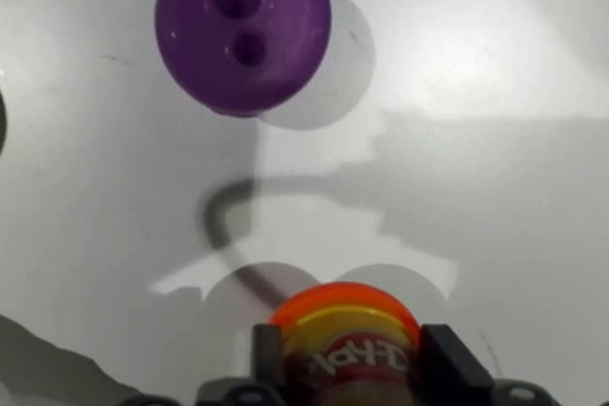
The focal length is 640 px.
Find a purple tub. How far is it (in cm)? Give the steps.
Location: (233, 77)
Edge pixels: (156, 38), (328, 38)
Apparent size = 328 − 156 = 172 px
Physical size ≈ 4.5 cm
Depth = focal length × physical size / apparent size = 640 × 4.5 / 172 = 16.7 cm
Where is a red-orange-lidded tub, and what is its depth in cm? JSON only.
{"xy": [360, 379], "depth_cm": 14.5}
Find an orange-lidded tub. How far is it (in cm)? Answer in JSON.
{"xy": [355, 331], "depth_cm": 16.4}
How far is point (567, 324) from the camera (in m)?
0.242
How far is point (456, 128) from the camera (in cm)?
22.4
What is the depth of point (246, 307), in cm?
24.0
